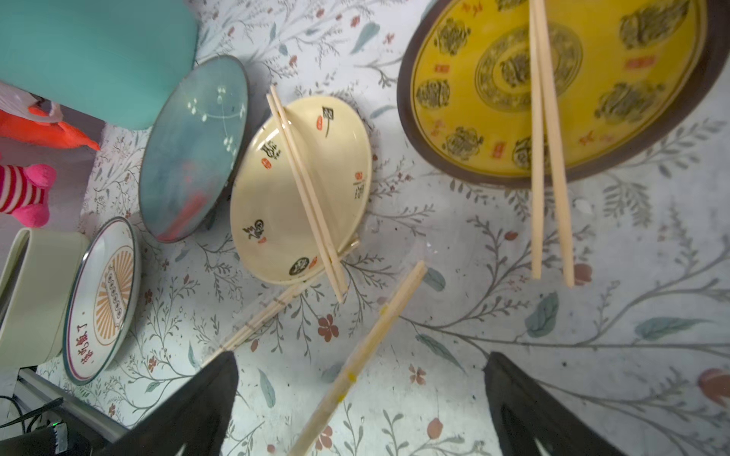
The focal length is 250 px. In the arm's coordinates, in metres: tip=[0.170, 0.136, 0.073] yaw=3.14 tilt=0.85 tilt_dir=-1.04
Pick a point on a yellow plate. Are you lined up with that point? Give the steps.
Yellow plate: pixel (270, 225)
Where the gripper would land if lowered straight down: (422, 339)
Offset right in the image ≈ -0.138 m
Offset up in the image ≈ 0.081 m
Image right, in the arm's axes = (cos(yaw), sin(yaw)) = (cos(3.14), sin(3.14)) = (-1.000, 0.002)
Image up, in the arm's axes = (-sin(yaw), cos(yaw)) = (-0.002, -1.000)
Move = offset right × image right + offset up × image up = -0.138 × (-1.000, 0.002) + 0.081 × (-0.002, -1.000) = (0.138, -0.081) m
Goal = tip + move = (0.170, 0.136) + (0.138, -0.081) = (0.308, 0.055) m
Distance to move = √(0.138² + (-0.081)²) = 0.160 m
Lined up (within 0.02 m)? 0.160 ≥ 0.02, so no
